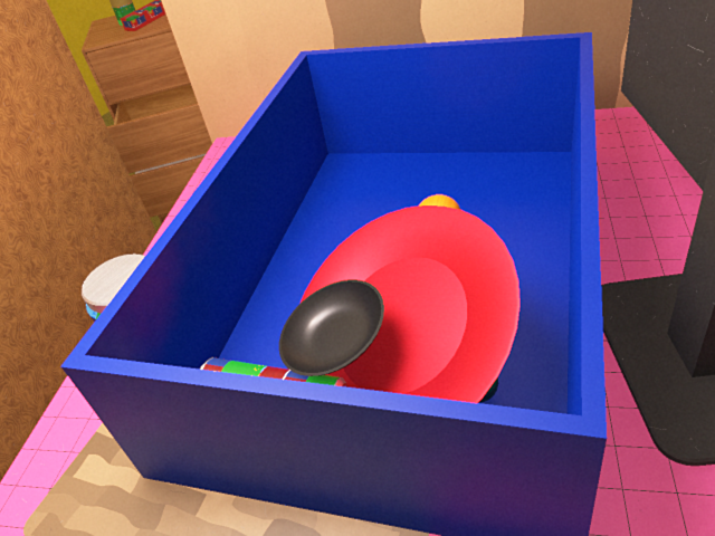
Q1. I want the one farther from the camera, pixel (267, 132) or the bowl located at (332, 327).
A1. pixel (267, 132)

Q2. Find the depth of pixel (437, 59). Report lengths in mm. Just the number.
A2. 841

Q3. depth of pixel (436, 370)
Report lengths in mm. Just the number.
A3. 538

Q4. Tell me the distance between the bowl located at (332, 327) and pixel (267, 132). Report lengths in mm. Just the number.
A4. 316

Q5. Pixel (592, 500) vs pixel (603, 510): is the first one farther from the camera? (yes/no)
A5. No.

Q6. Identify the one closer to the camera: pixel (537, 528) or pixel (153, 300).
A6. pixel (537, 528)

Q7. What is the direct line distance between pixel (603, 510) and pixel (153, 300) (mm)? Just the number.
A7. 430

